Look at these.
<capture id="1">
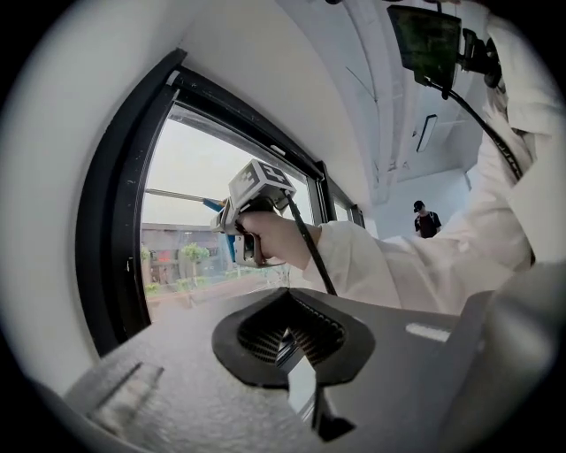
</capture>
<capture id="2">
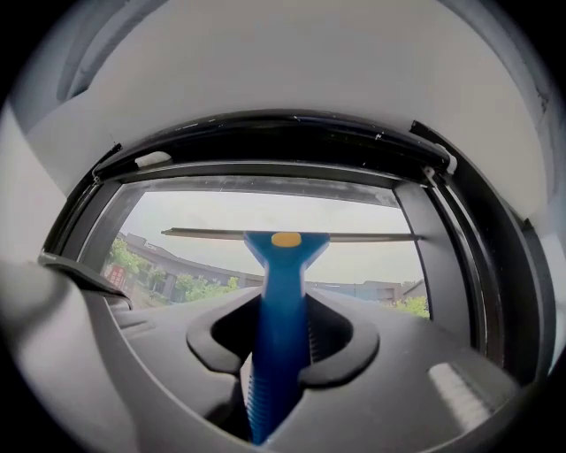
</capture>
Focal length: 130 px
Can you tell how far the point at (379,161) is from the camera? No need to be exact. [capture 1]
roughly 1224 mm
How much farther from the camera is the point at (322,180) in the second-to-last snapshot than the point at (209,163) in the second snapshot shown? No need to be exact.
664 mm
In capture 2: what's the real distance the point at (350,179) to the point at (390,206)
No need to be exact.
roughly 82 mm
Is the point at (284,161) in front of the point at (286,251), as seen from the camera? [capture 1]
no
